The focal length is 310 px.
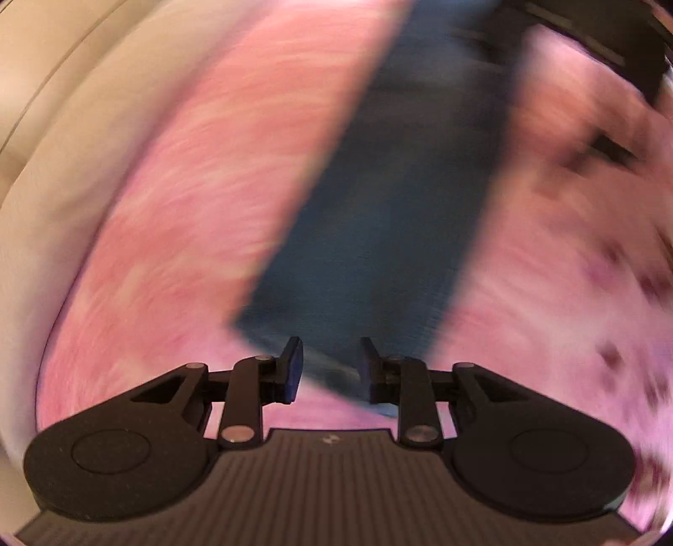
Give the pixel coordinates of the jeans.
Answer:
(400, 210)

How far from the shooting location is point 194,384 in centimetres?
8.1

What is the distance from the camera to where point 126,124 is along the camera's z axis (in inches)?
12.29

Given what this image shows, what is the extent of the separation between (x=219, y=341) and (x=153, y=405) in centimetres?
16.2

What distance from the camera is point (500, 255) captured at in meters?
0.18

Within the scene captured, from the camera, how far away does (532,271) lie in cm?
16.8

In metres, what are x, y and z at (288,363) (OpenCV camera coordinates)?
(-0.016, 0.031, 0.107)

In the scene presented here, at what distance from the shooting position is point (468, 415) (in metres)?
0.07

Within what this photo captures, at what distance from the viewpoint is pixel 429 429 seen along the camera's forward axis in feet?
0.20

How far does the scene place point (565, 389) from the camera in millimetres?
147

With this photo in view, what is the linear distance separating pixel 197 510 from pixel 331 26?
34.6 cm

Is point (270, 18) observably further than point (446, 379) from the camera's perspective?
Yes

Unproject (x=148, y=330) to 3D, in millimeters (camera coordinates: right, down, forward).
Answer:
(-174, 50, 253)

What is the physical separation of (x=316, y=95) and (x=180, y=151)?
0.506 feet

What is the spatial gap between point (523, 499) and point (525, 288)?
164 mm

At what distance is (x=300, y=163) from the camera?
0.22m

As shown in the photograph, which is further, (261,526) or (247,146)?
(247,146)

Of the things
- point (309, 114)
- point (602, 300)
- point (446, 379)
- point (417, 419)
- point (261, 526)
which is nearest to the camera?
point (261, 526)
